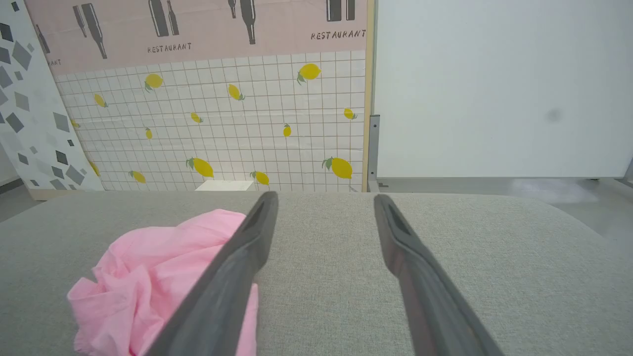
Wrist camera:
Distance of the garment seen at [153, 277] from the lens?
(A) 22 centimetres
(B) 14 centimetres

A

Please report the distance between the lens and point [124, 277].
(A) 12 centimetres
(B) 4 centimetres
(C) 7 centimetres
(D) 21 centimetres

D

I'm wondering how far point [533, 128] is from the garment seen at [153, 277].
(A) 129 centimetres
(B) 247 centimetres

A

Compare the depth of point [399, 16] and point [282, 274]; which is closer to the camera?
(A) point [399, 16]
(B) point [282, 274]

B

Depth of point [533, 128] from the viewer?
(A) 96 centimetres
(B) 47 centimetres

A

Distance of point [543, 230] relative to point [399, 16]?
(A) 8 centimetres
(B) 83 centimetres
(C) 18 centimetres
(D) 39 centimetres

B

